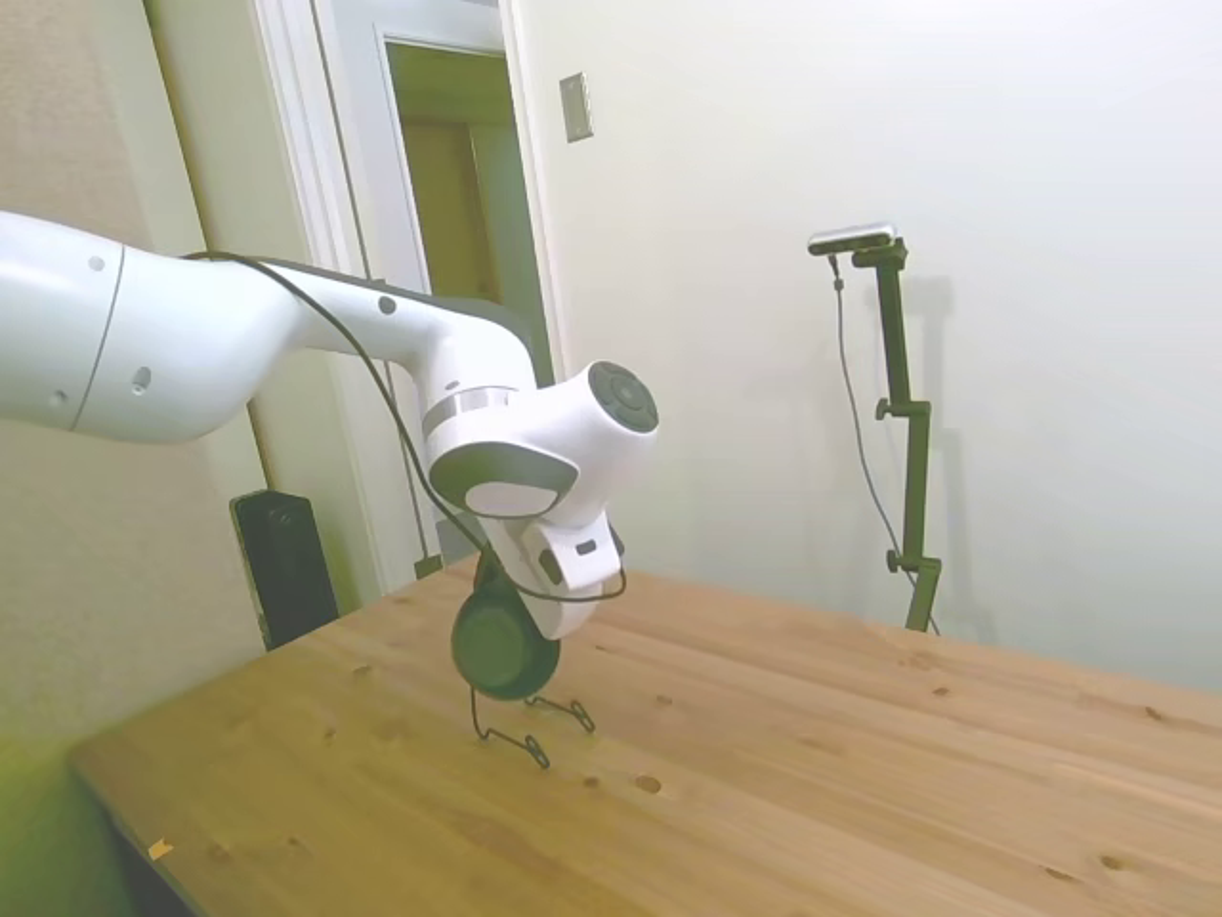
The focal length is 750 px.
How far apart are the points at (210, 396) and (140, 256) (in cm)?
8.2
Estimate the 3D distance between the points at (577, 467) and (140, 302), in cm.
29.9
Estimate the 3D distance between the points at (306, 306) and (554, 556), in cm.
28.0
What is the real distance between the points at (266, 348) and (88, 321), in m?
0.094
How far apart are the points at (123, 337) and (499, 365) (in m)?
0.252
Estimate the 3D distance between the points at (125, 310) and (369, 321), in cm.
18.2
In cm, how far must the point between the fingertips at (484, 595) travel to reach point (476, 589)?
1.8
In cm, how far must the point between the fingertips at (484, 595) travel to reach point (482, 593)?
2.2
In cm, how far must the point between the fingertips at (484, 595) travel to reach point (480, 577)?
3.4
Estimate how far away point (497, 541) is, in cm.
73.6
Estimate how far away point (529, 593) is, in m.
0.712
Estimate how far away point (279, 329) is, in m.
0.472
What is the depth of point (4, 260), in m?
0.360
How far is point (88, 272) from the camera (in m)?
0.382
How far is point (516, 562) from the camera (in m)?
0.718
